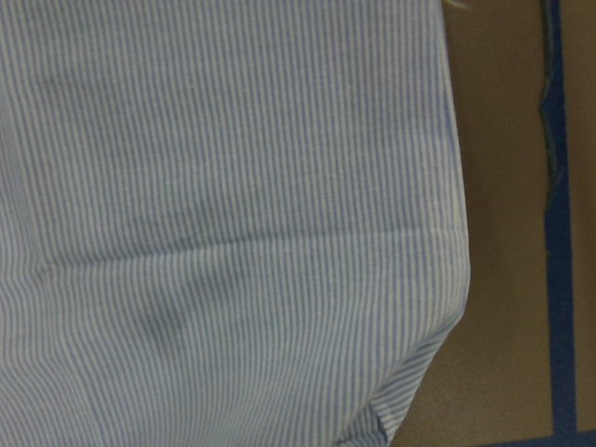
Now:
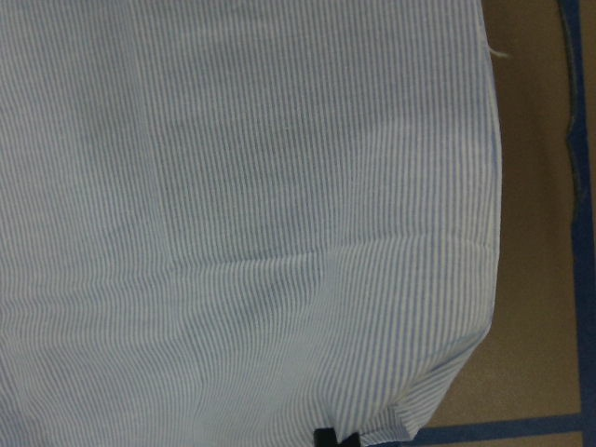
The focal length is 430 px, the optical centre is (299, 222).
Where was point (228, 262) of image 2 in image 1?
[119, 262]
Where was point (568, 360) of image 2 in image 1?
[539, 375]
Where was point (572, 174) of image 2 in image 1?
[546, 150]
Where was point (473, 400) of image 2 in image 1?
[428, 425]
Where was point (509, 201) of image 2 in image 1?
[472, 184]
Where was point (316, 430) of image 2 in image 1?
out of view
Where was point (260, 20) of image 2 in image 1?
out of view
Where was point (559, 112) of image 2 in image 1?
[531, 73]
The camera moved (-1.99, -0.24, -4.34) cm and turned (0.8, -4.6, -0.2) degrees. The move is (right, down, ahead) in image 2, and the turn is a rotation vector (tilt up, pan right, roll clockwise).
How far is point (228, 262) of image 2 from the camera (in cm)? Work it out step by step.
Same point in image 1: (119, 262)
Lens distortion: small
Without the rotation = (119, 262) rotated by (-0.8, 4.6, 0.2) degrees = (158, 266)
Shift in x = 158 - 228 = -70 px
Pixels from centre = 158 - 299 = -141 px
Depth = (focal length · move right - pixels from centre · move ahead) / shift = (430 · (-1.99) - (-141) · (-4.34)) / (-70) = (-855.7 - 611.94) / (-70) = -1467.64 / (-70) = 21.0 cm
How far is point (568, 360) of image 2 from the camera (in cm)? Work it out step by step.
Same point in image 1: (539, 375)
Lens distortion: small
Without the rotation = (539, 375) rotated by (-0.8, 4.6, 0.2) degrees = (587, 391)
Shift in y = 391 - 360 = 31 px
Pixels from centre = 391 - 222 = 169 px
Depth = (focal length · move down - pixels from centre · move ahead) / shift = (430 · (-0.24) - 169 · (-4.34)) / 31 = (-103.2 - (-733.46)) / 31 = 630.26 / 31 = 20.3 cm
